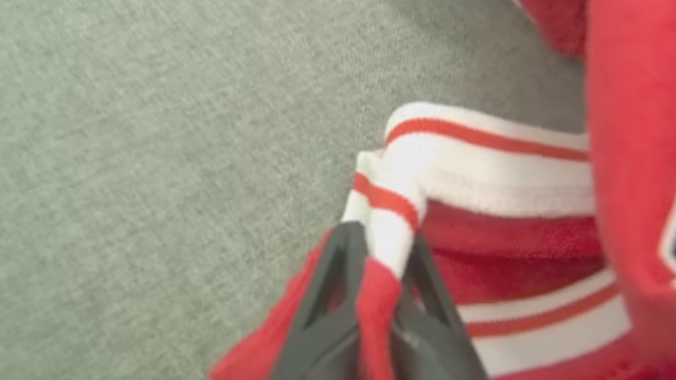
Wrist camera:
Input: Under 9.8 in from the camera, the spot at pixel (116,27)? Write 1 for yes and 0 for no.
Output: 1
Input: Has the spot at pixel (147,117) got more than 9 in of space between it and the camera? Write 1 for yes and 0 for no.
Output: 0
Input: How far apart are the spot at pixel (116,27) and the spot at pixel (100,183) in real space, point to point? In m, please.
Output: Straight line: 0.050 m.
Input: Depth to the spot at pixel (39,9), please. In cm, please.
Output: I'd estimate 15.0 cm.
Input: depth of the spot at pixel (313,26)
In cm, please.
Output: The spot at pixel (313,26) sits about 15.3 cm away.
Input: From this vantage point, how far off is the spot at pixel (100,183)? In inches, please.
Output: 4.7 in or so.
